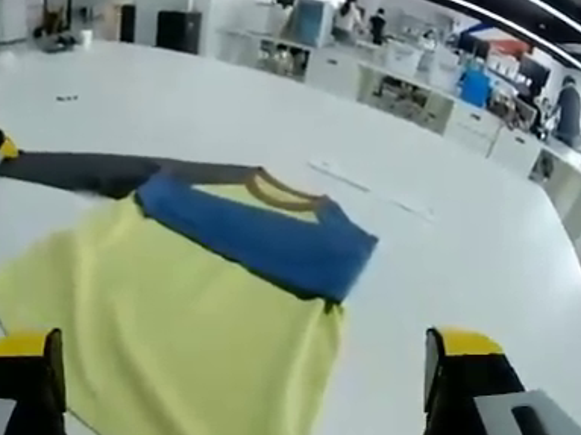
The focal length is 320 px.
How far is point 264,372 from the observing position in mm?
268

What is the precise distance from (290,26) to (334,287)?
2560mm

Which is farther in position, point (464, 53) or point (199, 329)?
point (464, 53)

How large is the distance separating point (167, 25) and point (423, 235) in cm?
281.2

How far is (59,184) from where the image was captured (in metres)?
0.40

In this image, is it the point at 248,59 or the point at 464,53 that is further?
the point at 464,53

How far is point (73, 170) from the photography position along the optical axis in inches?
17.11

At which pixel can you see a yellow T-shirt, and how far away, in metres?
(167, 350), 0.258 metres

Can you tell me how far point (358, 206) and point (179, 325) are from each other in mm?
354

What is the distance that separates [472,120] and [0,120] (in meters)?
2.56

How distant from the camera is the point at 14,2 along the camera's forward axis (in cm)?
333.1

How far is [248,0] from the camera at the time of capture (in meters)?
2.73

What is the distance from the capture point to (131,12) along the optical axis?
2753 mm

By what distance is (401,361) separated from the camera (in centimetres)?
30.8

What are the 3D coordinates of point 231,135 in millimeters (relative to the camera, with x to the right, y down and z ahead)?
(-122, -172, 651)

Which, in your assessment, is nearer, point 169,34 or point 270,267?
point 270,267

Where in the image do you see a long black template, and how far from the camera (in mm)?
[84, 173], 434 mm

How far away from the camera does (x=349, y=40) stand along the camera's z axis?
4.05m

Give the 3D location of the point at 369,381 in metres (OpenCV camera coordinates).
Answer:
(0.082, 0.162, 0.283)
